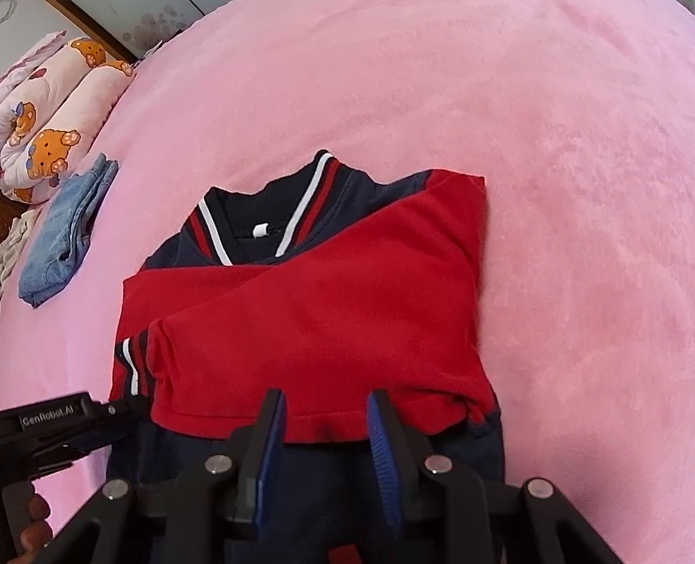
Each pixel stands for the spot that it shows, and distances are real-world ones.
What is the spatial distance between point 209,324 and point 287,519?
0.13m

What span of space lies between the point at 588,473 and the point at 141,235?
0.44 m

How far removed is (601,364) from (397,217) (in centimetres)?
12.4

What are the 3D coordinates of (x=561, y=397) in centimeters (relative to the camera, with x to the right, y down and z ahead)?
(9.7, 4.9, 12.7)

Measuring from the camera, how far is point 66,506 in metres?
0.23

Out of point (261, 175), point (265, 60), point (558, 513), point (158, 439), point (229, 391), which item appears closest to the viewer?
point (558, 513)

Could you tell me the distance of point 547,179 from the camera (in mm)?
171

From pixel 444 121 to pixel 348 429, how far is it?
0.685ft

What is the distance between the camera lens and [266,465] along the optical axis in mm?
76

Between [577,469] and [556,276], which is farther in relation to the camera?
[556,276]

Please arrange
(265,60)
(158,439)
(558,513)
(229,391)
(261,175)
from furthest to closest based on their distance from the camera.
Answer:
(265,60)
(261,175)
(158,439)
(229,391)
(558,513)

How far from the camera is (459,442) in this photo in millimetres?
131

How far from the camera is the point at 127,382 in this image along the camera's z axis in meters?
0.23

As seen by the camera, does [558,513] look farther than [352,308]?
No

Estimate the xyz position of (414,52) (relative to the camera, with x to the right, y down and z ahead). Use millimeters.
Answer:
(67, -223, 278)

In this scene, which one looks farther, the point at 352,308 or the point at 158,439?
the point at 158,439

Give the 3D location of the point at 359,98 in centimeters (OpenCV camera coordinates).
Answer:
(1.2, -16.3, 27.6)

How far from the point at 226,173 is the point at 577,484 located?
35.6cm

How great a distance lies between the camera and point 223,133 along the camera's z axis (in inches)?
14.09

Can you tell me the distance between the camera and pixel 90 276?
382mm

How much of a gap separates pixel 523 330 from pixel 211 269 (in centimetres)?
21.0

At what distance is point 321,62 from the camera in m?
0.34

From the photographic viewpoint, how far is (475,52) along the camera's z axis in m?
0.24
